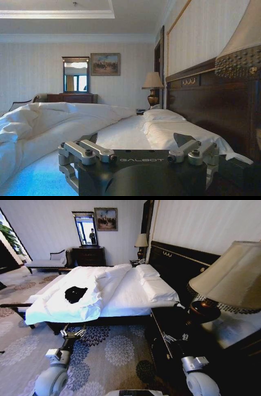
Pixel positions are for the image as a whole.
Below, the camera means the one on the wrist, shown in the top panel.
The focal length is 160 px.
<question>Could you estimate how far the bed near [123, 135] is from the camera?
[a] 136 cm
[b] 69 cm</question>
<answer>a</answer>
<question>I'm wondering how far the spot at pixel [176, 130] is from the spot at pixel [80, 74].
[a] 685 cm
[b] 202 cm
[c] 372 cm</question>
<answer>c</answer>
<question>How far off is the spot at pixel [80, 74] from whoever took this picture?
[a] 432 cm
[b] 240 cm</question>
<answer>a</answer>
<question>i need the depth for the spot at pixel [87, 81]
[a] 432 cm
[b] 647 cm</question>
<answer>a</answer>
